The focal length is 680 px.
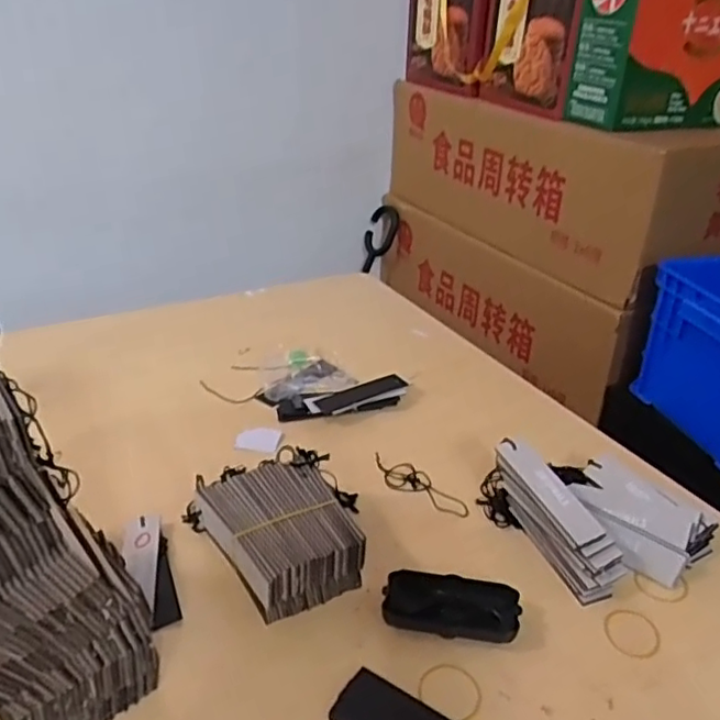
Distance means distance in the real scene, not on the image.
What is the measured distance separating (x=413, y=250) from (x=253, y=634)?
46.02 inches

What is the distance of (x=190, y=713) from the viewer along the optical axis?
0.482 m

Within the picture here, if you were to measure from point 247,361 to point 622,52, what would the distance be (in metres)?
0.800

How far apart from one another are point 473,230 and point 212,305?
0.589 metres

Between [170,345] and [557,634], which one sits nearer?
[557,634]

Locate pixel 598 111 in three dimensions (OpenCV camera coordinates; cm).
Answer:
(41.5, -43.0, 117.1)

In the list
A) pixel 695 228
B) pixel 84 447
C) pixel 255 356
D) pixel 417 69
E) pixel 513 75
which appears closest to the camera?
pixel 84 447

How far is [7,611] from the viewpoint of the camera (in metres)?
0.355

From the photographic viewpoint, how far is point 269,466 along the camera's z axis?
631 mm

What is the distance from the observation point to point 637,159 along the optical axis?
1.042m

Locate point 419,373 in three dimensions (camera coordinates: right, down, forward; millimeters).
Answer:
(79, 18, 886)

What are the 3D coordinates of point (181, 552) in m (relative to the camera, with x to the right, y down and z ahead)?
(-0.163, 0.177, 0.624)

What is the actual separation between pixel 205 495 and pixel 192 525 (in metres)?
0.076

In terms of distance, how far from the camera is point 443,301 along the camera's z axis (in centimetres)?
151.0

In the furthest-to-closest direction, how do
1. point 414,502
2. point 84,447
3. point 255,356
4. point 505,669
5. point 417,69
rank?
point 417,69
point 255,356
point 84,447
point 414,502
point 505,669

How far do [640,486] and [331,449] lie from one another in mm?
327

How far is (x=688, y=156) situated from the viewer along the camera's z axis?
3.600 feet

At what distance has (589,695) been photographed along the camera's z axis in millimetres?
492

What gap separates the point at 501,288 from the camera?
4.454 ft

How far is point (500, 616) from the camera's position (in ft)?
1.791

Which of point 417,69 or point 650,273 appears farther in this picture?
point 417,69

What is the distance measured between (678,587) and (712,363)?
0.445m

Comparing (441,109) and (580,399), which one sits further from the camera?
(441,109)
